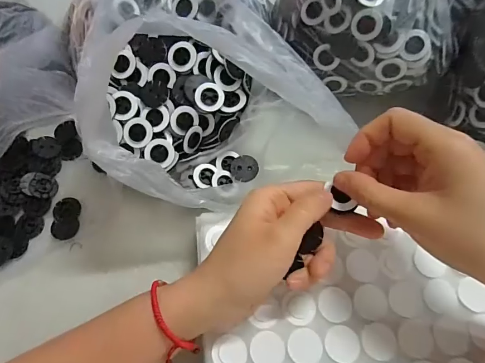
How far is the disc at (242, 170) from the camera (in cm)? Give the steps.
Edge pixels: (229, 169), (259, 169)
Physical span ≈ 2.8 cm
Span in pixels = 259 − 229 = 30 px
Focal length ≈ 370 px
Distance = focal length × physical span ÷ span in pixels = 370 × 2.8 ÷ 30 = 34.5 cm
